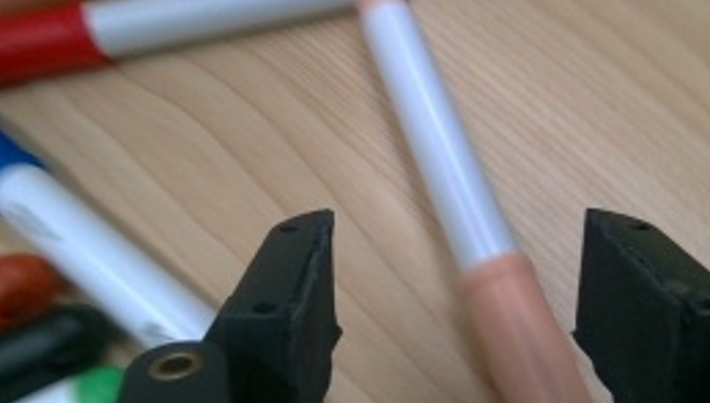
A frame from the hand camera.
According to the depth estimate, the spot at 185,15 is 7in from the camera.
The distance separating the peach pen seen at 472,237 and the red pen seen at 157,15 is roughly 4in.
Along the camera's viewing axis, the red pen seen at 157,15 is 7in out.
